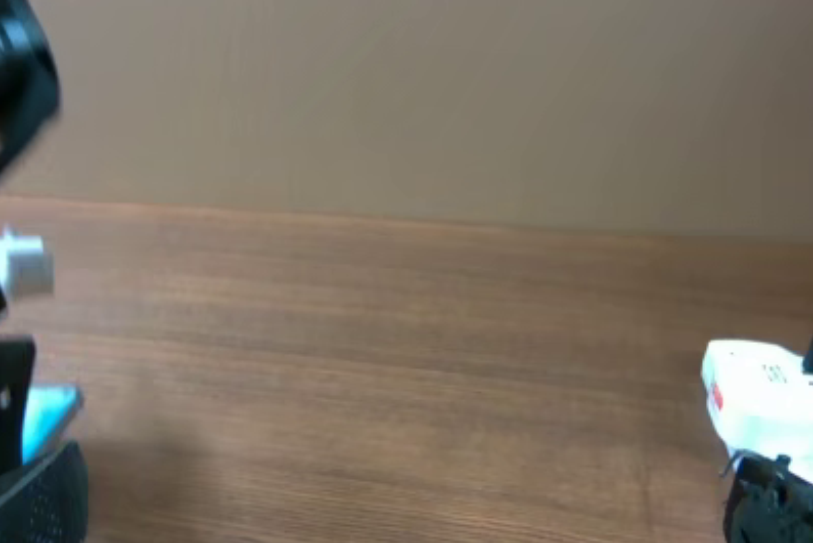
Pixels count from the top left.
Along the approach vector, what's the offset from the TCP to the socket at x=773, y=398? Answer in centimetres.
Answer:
18.8cm
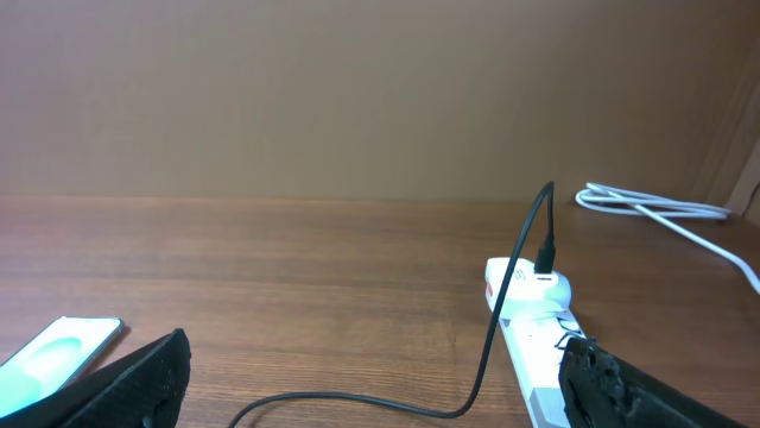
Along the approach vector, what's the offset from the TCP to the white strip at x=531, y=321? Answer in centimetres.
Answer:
19.4cm
